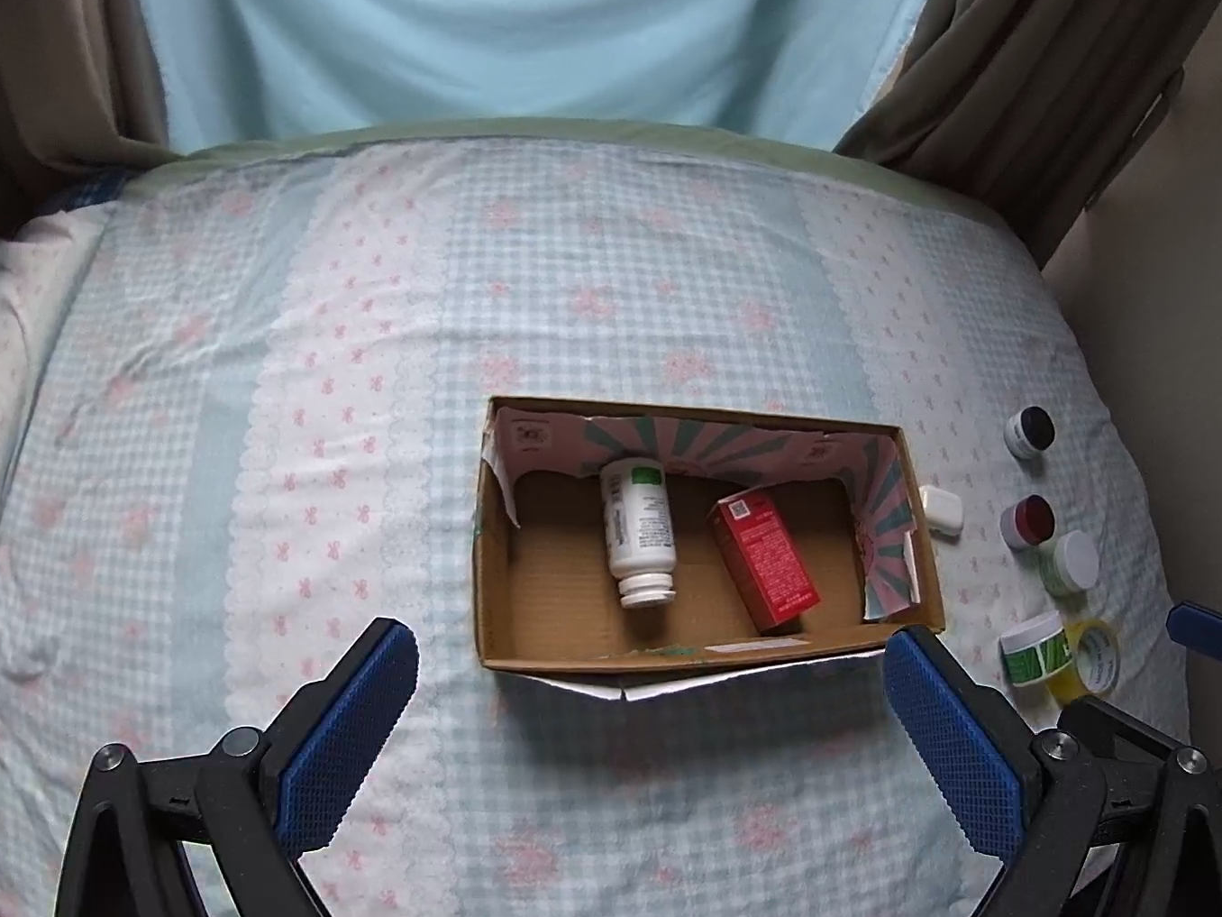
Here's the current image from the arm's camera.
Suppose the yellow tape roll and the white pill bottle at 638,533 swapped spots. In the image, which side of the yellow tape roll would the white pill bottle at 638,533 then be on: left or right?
right
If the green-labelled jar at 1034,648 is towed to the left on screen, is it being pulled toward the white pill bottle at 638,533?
yes
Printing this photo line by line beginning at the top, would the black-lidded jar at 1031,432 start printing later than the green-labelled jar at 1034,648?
no
